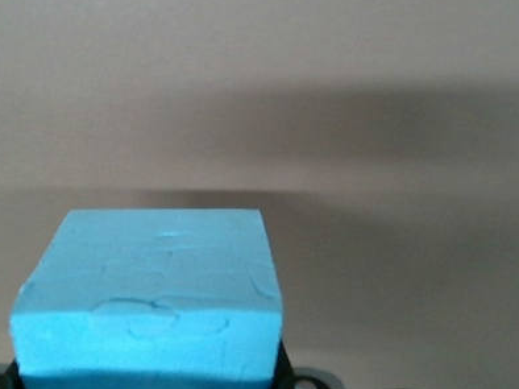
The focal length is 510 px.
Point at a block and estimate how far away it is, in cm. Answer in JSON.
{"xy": [145, 323], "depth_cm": 11.5}
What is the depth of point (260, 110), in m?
0.21
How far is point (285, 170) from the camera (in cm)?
21.9
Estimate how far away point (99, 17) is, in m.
0.21
